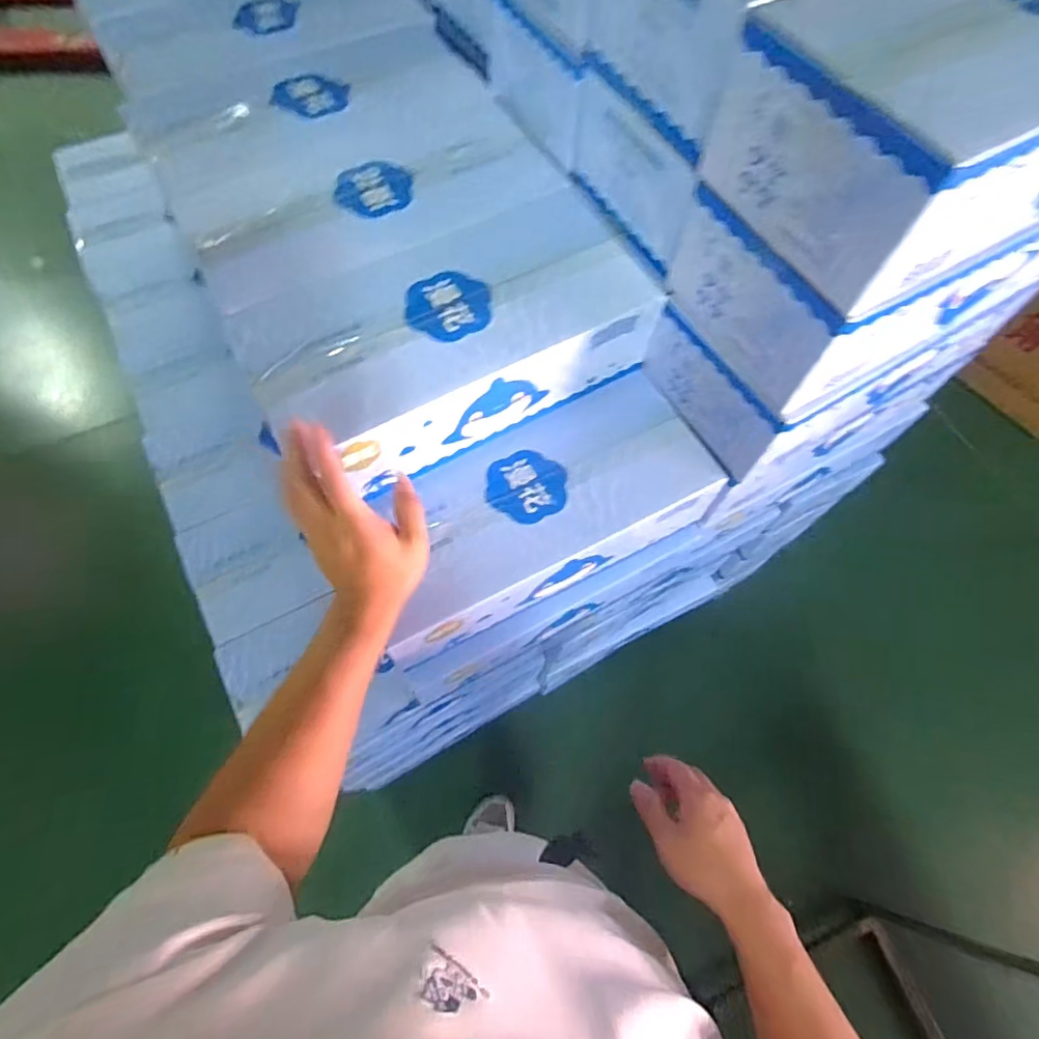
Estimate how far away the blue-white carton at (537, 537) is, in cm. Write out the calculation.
Edges: (388, 654), (727, 479)
Physical size ≈ 43.2 cm
Size in pixels = sqrt((727 - 388)^2 + (654 - 479)^2) = 382 px
Focal length ≈ 590 px
Depth = focal length * physical size / size in pixels = 590 * 43.2 / 382 = 66.7 cm
